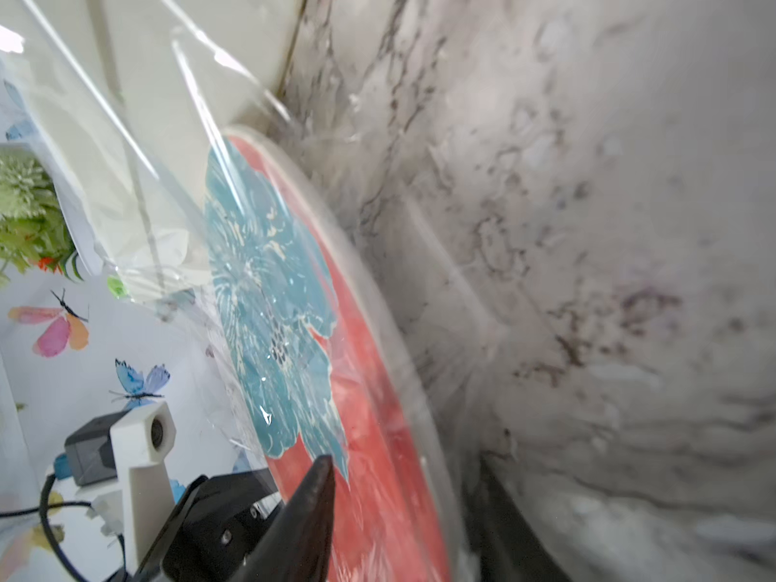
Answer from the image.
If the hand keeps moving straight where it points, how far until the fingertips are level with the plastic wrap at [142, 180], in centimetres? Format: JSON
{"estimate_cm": 10.3}
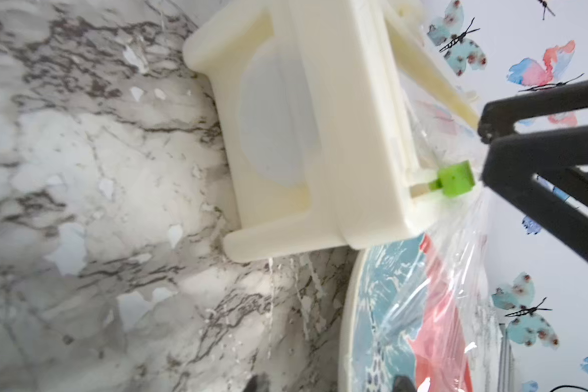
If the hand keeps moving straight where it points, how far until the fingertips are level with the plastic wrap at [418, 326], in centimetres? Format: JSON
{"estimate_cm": 11.4}
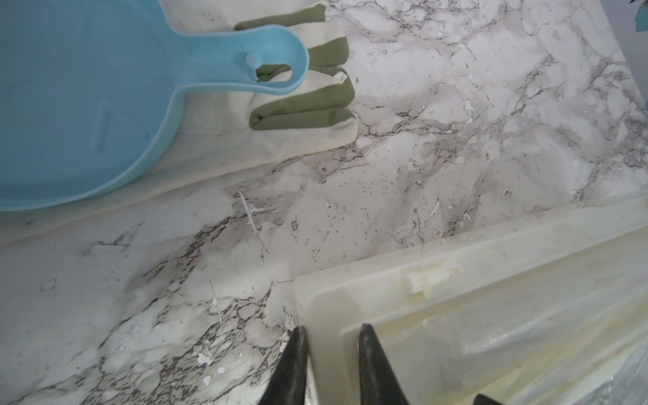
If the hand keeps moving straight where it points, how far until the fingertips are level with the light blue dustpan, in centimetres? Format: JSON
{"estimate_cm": 9.6}
